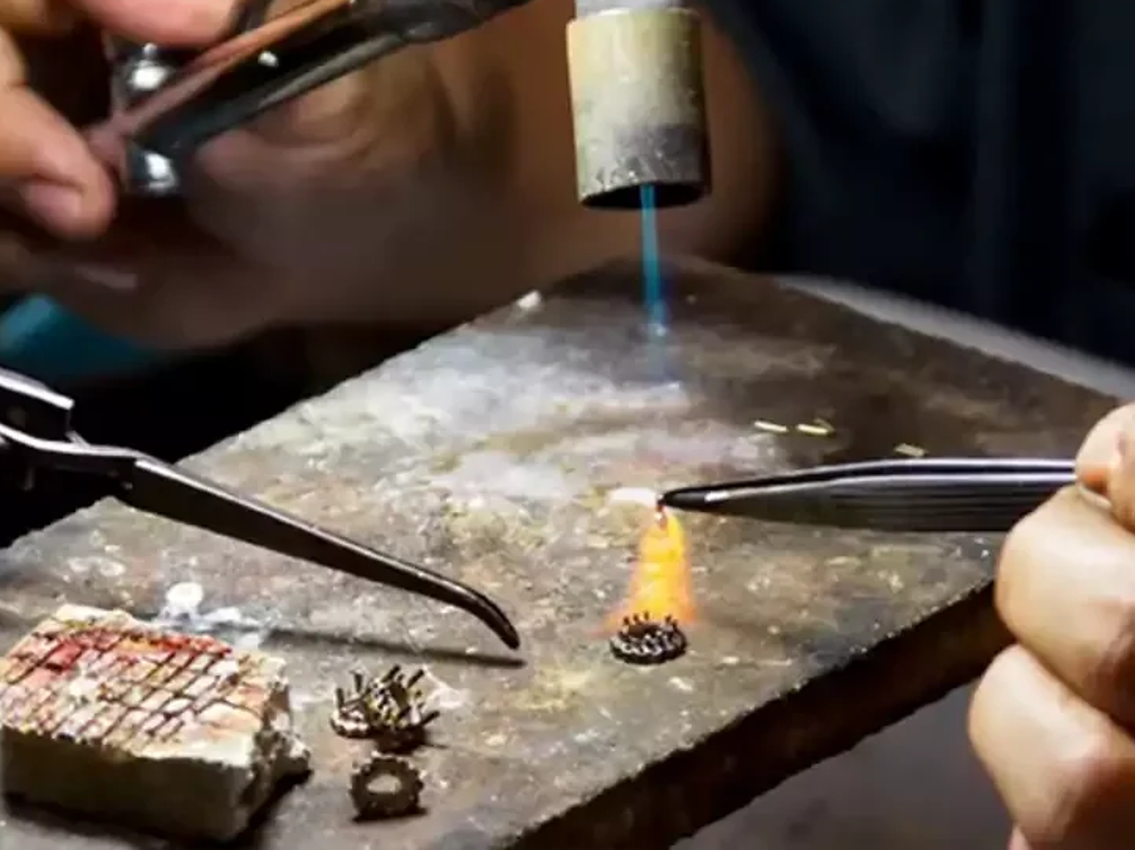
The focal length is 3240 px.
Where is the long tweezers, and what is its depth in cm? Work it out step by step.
Pixel: (890, 495)
Opposite edges: (661, 501), (1072, 483)
Apparent size = sqrt((1072 - 661)^2 + (501 - 483)^2) = 411 px
Physical size: about 6.4 cm
Distance = focal length * physical size / apparent size = 3240 * 6.4 / 411 = 50.5 cm
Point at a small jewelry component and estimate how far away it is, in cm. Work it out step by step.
Pixel: (384, 710)
Opposite edges: (335, 706), (437, 715)
Apparent size = sqrt((437 - 335)^2 + (715 - 706)^2) = 102 px
Physical size: about 1.5 cm
Distance = focal length * physical size / apparent size = 3240 * 1.5 / 102 = 47.6 cm
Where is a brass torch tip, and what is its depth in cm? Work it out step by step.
Pixel: (639, 107)
Opposite edges: (632, 10), (643, 203)
Apparent size = sqrt((643 - 632)^2 + (203 - 10)^2) = 193 px
Physical size: about 3.1 cm
Distance = focal length * physical size / apparent size = 3240 * 3.1 / 193 = 52.0 cm
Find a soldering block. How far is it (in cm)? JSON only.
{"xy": [142, 725], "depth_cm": 45.1}
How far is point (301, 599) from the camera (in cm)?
50.9
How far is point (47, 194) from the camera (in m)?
0.610
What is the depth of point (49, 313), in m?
0.629
